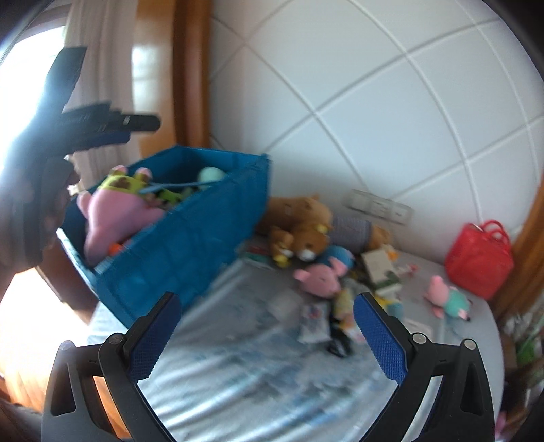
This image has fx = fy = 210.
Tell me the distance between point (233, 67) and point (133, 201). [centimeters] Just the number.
66.0

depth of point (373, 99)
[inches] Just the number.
21.0

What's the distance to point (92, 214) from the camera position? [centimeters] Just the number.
35.5

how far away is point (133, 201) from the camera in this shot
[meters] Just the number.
0.413

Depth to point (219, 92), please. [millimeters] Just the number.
732

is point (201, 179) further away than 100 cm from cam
No.

